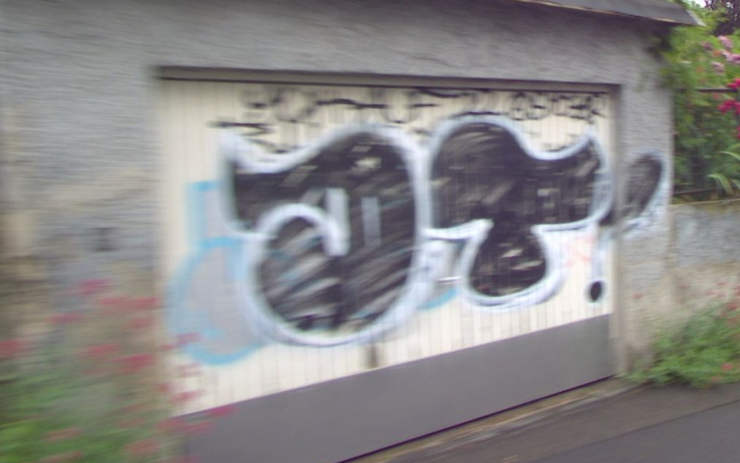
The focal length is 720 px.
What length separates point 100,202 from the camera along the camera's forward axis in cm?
353

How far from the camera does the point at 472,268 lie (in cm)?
481

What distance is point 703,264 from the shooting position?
231 inches

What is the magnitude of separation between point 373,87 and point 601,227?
7.26ft

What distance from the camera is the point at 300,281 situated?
416 centimetres

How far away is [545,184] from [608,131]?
765 mm

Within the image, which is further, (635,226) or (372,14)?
(635,226)

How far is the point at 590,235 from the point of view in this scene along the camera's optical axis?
5.37 meters

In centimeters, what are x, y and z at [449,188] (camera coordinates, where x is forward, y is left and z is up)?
(466, -53, 27)

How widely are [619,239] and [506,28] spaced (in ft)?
6.32

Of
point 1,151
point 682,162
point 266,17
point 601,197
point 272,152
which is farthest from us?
point 682,162

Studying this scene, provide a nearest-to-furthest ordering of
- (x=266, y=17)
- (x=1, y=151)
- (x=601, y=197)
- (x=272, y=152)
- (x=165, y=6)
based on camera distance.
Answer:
(x=1, y=151)
(x=165, y=6)
(x=266, y=17)
(x=272, y=152)
(x=601, y=197)

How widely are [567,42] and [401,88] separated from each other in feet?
4.35

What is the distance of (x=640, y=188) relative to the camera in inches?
212

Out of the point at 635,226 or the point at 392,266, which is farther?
the point at 635,226

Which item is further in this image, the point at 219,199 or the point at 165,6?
the point at 219,199

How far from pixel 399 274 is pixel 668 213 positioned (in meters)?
2.50

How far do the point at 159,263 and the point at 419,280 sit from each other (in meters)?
1.61

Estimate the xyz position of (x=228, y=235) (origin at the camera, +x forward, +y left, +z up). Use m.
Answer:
(3.99, 0.73, -0.02)

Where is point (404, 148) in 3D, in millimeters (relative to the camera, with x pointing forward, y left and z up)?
(4468, -224, 495)

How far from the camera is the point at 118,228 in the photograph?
3594 mm

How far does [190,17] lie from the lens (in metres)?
3.65

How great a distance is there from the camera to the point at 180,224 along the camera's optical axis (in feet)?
12.8
